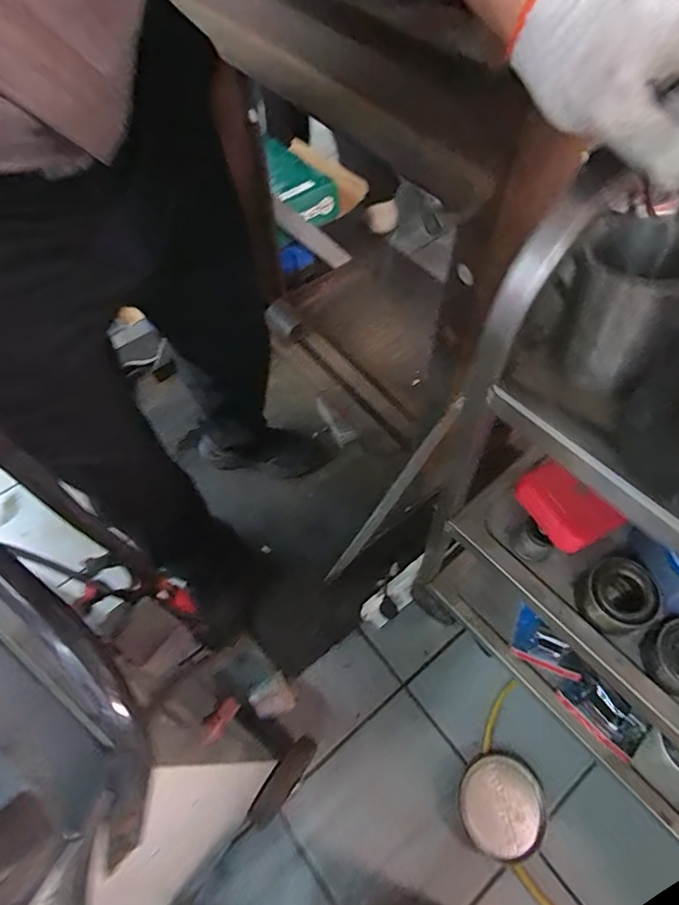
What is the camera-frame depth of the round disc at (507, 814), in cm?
86.6
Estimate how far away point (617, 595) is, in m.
0.542
